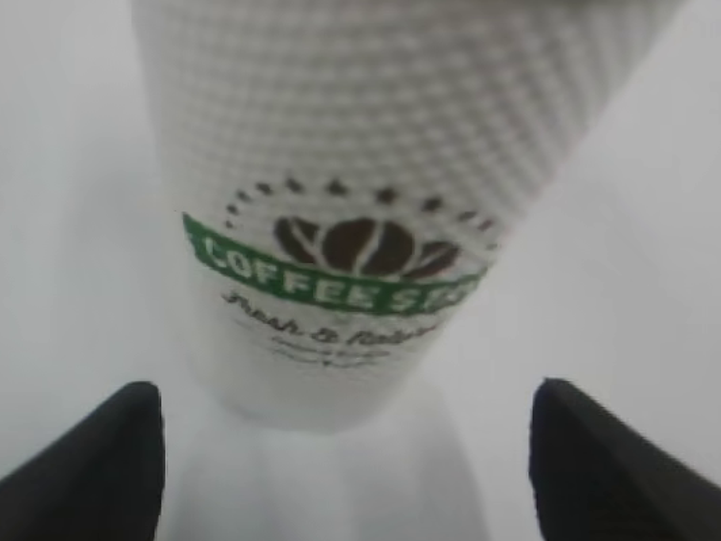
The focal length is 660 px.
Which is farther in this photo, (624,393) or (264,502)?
(624,393)

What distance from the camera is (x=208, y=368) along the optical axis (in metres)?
0.14

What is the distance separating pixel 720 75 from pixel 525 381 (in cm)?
20.9

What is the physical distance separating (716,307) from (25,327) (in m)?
0.19

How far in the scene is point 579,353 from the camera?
182 millimetres

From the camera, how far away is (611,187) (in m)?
0.23

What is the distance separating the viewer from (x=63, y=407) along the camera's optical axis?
0.468 ft

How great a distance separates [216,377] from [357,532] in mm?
43

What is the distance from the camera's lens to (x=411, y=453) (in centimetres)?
15.1

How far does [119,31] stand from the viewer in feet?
0.80

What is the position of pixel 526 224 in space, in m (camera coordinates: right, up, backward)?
(0.052, 0.015, -0.213)

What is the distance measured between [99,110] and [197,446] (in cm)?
12.4

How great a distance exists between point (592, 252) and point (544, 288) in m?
0.03

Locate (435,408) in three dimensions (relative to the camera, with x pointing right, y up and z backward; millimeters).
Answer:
(18, -33, -161)

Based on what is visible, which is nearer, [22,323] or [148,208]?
[22,323]

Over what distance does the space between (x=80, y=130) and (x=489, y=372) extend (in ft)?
0.47

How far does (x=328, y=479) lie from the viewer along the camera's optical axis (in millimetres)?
143

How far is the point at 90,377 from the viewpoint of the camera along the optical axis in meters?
0.15

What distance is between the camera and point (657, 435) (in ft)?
0.55

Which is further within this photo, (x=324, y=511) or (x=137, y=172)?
(x=137, y=172)

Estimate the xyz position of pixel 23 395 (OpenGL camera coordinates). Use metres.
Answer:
(-0.073, -0.027, -0.143)
